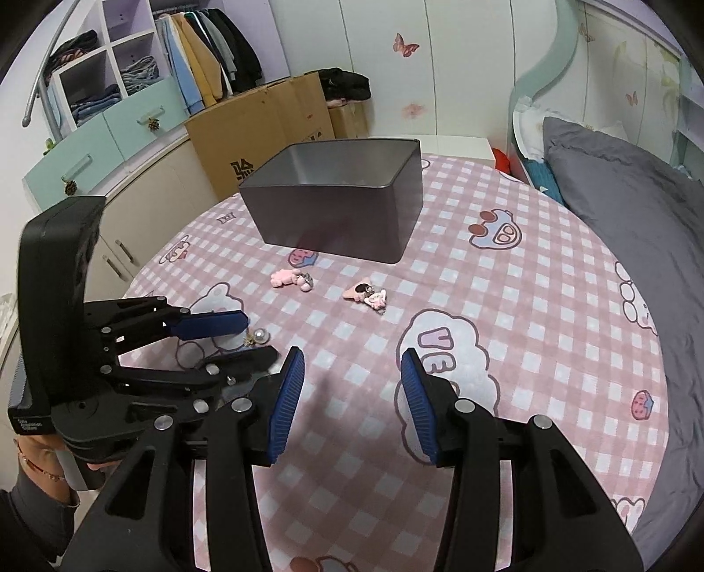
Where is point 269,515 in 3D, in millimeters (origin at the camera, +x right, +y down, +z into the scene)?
(-44, 123, 103)

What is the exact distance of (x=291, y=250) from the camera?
0.245m

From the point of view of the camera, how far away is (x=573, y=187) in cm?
57.7

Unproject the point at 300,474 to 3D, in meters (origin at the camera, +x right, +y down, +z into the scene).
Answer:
(-0.027, 0.101, 0.119)

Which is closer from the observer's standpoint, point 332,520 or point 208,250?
point 332,520

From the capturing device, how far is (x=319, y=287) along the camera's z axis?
0.678 feet

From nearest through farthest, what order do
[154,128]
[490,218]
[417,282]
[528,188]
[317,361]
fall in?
[317,361] → [417,282] → [490,218] → [528,188] → [154,128]

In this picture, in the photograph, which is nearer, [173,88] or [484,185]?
[484,185]

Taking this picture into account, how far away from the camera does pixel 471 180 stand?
0.269 m

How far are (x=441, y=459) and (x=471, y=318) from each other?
118 mm

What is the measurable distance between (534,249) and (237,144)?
2.989 ft

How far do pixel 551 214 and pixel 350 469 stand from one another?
0.281 meters

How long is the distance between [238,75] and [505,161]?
1334mm

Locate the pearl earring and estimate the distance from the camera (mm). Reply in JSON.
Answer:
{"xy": [258, 337], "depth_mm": 187}

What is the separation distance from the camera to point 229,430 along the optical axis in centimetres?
6.3

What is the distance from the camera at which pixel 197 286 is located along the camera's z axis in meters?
0.240

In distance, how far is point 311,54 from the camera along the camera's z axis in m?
0.995

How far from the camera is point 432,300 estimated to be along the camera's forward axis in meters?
0.179
